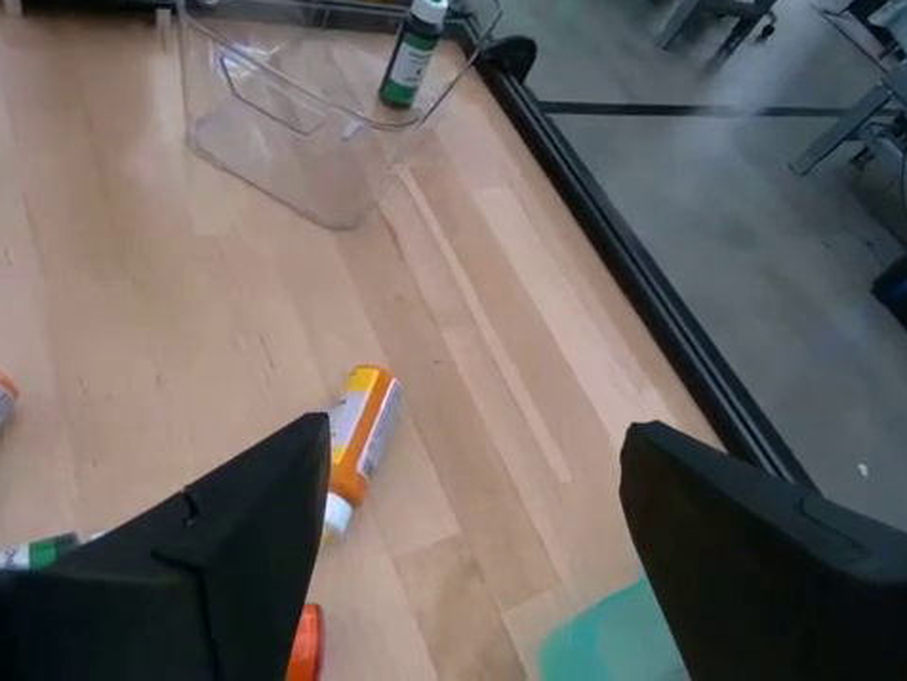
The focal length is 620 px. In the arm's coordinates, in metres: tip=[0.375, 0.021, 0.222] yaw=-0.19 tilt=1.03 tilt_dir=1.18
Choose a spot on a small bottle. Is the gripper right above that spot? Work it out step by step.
Small bottle: at (362, 412)
Going straight down, the gripper lands at: (280, 657)
Error right in the picture ~ 0.024 m
Error up in the picture ~ 0.118 m
Picture right, in the arm's axes = (cos(yaw), sin(yaw)) = (cos(-0.19), sin(-0.19)) = (0.982, -0.189)
Picture up, in the arm's axes = (-sin(yaw), cos(yaw)) = (0.189, 0.982)
Move = error right * picture right + error up * picture up = 0.024 * (0.982, -0.189) + 0.118 * (0.189, 0.982) = (0.046, 0.111) m
Target = tip + move = (0.375, 0.021) + (0.046, 0.111) = (0.421, 0.132) m
Length of the move = sqrt(0.046**2 + 0.111**2) = 0.120 m
Lined up (within 0.02 m)? 0.120 >= 0.02, so no
